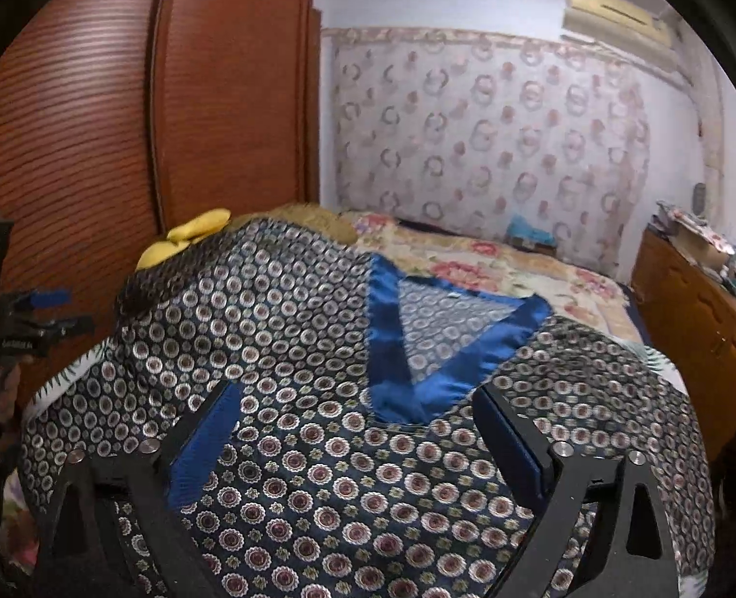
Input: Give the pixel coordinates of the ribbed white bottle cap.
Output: I can't spot any ribbed white bottle cap.
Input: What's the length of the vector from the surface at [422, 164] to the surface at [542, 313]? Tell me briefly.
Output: Roughly 188.3 centimetres.
